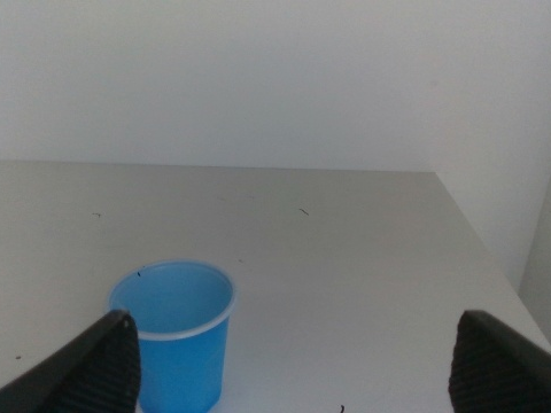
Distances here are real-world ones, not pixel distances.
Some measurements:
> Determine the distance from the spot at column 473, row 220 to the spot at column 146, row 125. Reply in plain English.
roughly 0.440 m
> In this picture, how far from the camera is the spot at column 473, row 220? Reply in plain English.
0.697 m from the camera.
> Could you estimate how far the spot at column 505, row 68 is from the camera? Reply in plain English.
I'd say 0.603 m.
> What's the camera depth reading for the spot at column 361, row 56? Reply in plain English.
0.592 m from the camera.
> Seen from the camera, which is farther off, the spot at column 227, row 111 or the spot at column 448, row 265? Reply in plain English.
I'd go with the spot at column 227, row 111.
